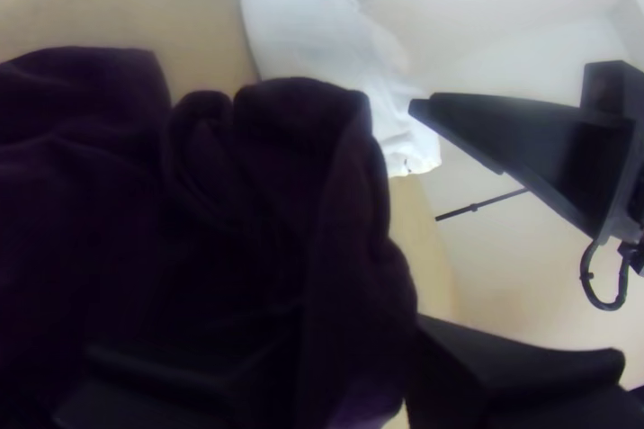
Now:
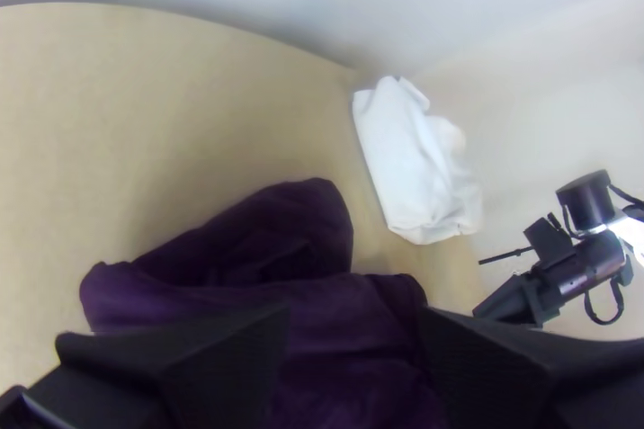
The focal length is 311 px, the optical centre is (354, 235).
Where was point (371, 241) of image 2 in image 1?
hidden
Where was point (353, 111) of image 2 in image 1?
[242, 0]
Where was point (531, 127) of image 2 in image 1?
[480, 76]
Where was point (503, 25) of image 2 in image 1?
out of view
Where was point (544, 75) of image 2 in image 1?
[497, 19]
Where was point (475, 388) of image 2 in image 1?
on the gripper
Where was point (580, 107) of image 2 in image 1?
[535, 56]
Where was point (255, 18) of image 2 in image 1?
out of view
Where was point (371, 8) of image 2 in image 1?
out of view
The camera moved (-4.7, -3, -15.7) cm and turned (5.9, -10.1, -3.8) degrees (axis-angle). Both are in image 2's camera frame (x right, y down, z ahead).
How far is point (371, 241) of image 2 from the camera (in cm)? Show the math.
Match in image 1: hidden, so can't triangulate
Depth by eye ≈ 34.8 cm
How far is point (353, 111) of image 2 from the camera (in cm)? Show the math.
Match in image 1: (242, 0)
Lens distortion: too large to triangulate
Depth by eye ≈ 39.4 cm
